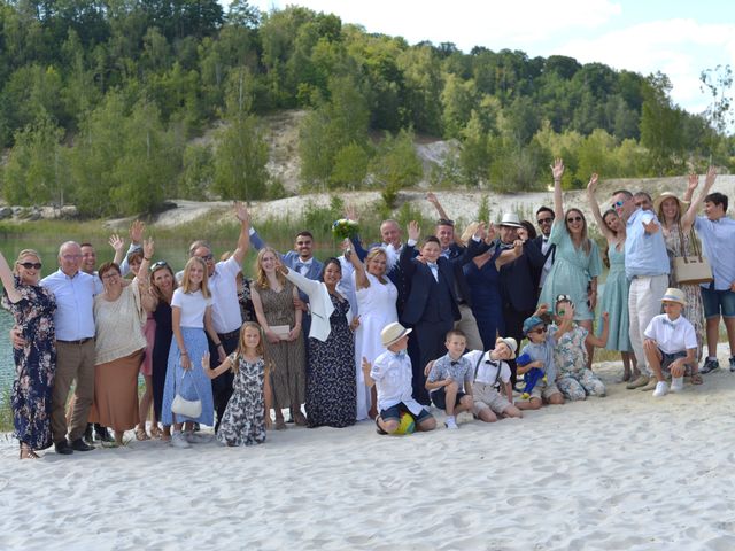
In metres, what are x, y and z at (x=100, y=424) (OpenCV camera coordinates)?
(-2.49, 1.39, 8.65)

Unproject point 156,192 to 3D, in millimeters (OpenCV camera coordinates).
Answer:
(-12449, -4919, 54781)

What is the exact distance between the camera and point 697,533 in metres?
5.27

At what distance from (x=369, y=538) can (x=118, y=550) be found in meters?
1.50

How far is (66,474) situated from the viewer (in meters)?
7.52

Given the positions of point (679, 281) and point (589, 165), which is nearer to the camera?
point (679, 281)

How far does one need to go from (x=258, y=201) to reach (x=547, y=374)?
4389cm

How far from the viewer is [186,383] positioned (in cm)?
859

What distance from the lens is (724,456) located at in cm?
682

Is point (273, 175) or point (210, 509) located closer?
point (210, 509)

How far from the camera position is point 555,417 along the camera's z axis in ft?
28.3

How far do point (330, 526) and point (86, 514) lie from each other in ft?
5.84

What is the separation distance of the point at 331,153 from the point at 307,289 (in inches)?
1872

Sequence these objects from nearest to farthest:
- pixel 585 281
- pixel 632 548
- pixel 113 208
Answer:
pixel 632 548
pixel 585 281
pixel 113 208

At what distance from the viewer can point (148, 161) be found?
56.8m

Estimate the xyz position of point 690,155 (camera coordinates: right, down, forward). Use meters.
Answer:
(17.85, -6.62, 51.19)

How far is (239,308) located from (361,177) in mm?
42509

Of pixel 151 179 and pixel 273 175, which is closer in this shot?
pixel 151 179

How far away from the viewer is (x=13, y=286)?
26.4 ft

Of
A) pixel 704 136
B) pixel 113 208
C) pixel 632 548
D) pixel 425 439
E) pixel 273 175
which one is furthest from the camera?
pixel 273 175

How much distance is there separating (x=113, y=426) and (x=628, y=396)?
4970 millimetres

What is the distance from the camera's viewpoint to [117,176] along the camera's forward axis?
55.0 meters

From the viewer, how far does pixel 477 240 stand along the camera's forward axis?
9.73 meters
